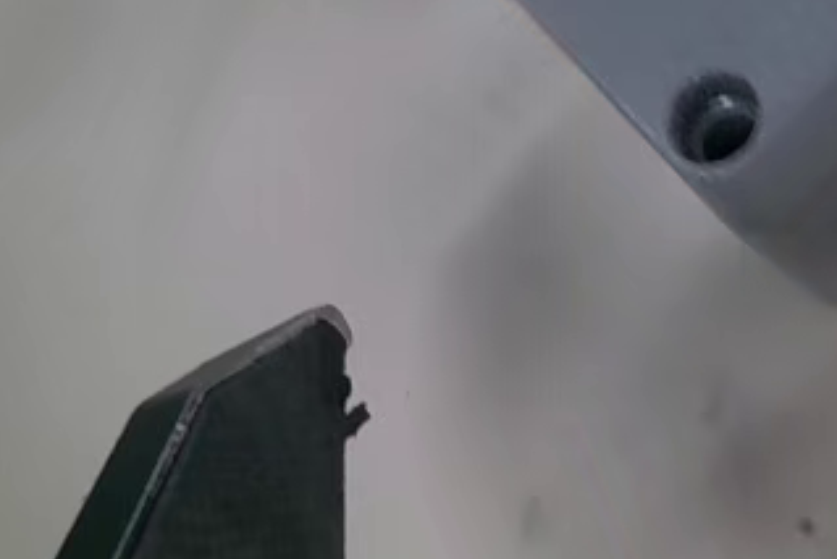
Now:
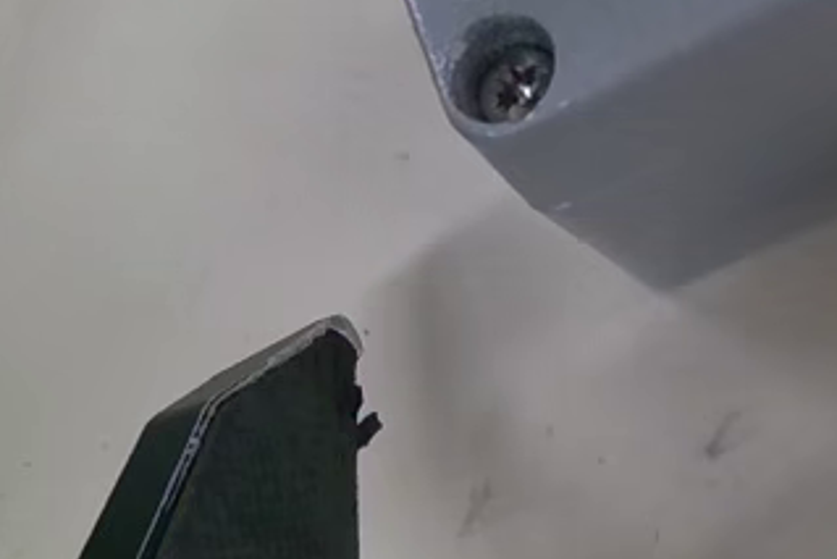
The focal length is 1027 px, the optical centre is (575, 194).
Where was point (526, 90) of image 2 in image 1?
moved
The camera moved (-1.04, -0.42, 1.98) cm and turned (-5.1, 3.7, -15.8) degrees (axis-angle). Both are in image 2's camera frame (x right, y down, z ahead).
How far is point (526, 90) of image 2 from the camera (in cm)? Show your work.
Same point in image 1: it moved, so can't triangulate
Estimated depth ≈ 6.8 cm
